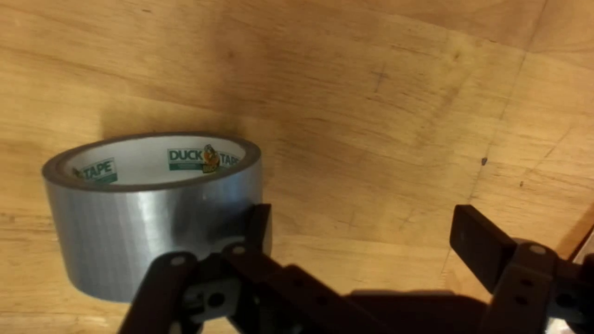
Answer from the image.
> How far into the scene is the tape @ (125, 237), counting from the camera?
12.4 centimetres
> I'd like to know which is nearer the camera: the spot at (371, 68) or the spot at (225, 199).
the spot at (225, 199)
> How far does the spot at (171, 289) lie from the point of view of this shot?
9.5 centimetres
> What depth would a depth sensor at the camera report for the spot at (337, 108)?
21.4 centimetres
